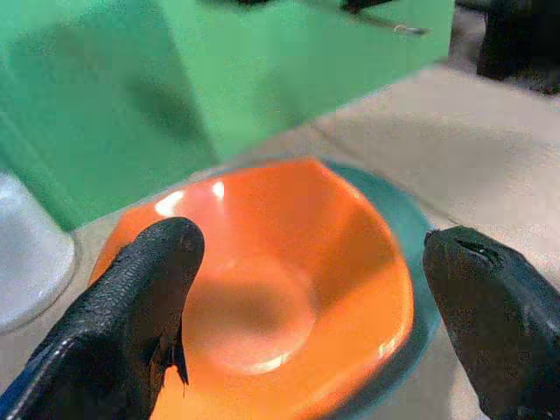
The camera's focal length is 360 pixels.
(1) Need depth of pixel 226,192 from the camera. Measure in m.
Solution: 0.271 metres
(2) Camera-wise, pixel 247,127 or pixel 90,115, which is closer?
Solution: pixel 90,115
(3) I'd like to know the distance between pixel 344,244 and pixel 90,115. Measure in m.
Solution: 0.266 metres
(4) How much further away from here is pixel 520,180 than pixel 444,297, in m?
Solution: 0.220 metres
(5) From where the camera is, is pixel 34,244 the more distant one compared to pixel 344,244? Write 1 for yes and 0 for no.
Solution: 1
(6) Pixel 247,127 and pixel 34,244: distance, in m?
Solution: 0.241 metres
